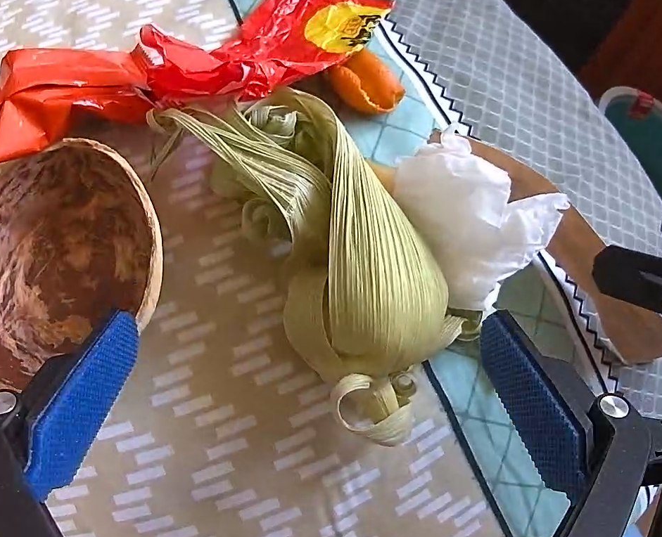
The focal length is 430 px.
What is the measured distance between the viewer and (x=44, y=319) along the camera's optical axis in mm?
157

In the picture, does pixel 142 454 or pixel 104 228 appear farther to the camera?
pixel 104 228

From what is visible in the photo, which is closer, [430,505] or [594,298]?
[430,505]

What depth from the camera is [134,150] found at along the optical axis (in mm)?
192

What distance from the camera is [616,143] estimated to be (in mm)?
254

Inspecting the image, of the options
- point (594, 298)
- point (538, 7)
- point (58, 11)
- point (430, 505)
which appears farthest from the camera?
point (538, 7)

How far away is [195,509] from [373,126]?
203 mm

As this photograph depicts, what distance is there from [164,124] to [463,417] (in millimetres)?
174

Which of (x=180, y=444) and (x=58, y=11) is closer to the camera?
(x=180, y=444)

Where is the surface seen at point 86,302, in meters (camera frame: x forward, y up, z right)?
(0.164, -0.018, -0.103)

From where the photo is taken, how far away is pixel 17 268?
158mm

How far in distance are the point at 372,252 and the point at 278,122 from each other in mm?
59

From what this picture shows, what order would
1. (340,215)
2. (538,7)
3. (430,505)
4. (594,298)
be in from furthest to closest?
(538,7)
(594,298)
(430,505)
(340,215)

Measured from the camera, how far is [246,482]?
15.4 cm

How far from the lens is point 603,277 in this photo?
0.468 feet

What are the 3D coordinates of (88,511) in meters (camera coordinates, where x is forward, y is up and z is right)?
(0.137, -0.105, -0.095)

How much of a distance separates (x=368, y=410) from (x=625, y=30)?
74.2 cm

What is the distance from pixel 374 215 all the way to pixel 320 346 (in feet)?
0.150

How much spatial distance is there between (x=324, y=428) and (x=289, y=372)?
2.7cm

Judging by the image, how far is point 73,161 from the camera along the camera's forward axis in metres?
0.155

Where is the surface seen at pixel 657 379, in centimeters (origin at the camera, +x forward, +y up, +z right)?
(19.9, -7.6, 19.4)

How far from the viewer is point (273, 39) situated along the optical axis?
0.218 metres

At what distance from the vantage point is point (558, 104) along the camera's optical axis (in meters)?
0.257
